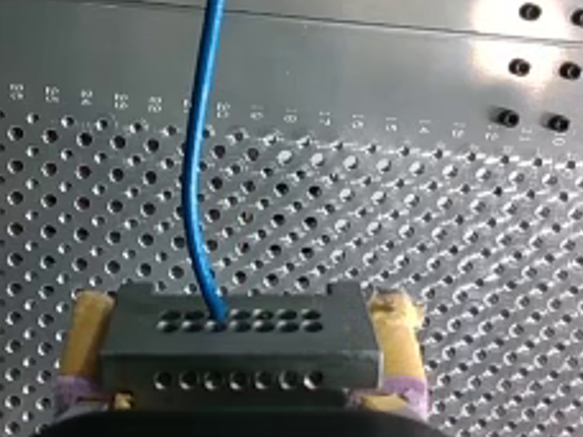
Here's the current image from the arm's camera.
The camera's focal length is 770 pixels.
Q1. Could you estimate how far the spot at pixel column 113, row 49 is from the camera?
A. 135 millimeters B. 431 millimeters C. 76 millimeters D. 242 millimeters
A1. B

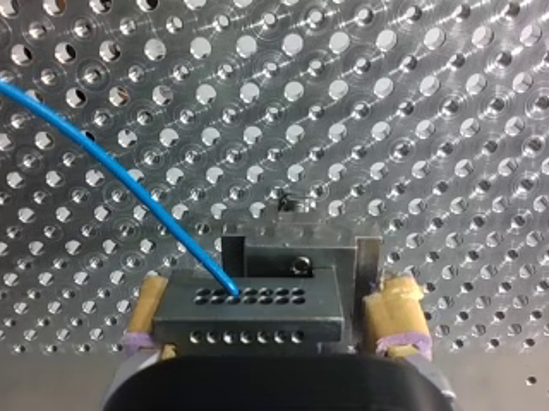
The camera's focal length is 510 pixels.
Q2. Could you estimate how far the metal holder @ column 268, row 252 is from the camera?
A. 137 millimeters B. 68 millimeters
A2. A

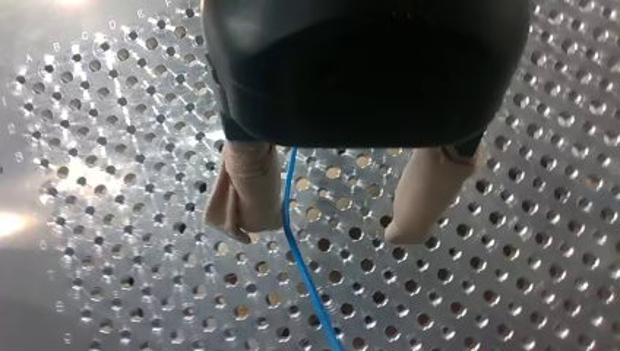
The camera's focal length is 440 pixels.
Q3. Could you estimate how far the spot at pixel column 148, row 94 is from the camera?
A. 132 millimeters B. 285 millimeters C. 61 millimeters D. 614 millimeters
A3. B

